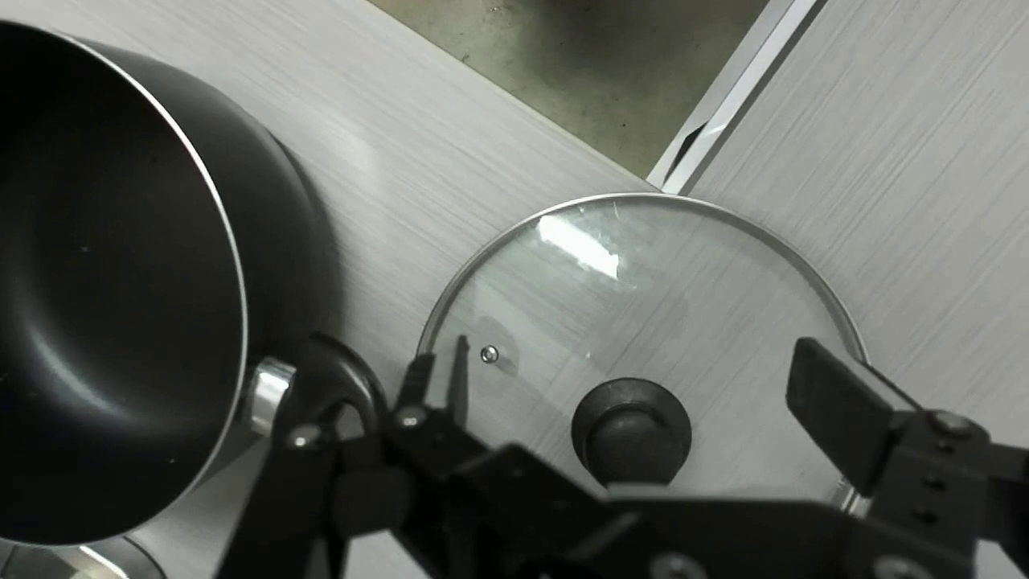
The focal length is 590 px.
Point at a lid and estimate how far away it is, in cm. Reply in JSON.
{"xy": [675, 290], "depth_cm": 31.3}
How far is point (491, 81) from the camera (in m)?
0.32
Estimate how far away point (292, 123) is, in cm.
33.1
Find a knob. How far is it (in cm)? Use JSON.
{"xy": [635, 435], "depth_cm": 27.4}
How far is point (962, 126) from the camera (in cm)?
27.8
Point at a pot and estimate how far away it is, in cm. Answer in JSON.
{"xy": [120, 266], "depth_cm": 36.4}
